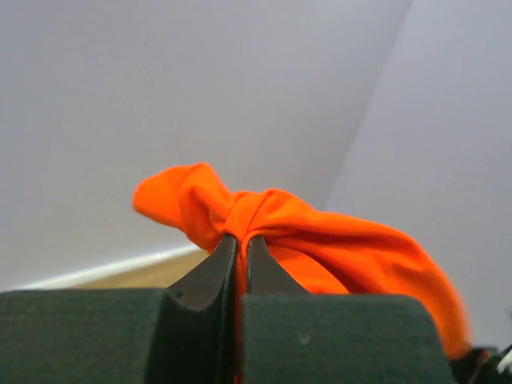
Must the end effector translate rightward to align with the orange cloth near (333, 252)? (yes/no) yes
